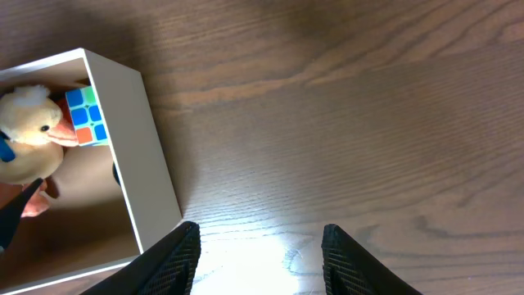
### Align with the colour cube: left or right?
left

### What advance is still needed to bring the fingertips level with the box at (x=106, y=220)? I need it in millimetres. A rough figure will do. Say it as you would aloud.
one hundred eighty-five millimetres

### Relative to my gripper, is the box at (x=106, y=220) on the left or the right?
left

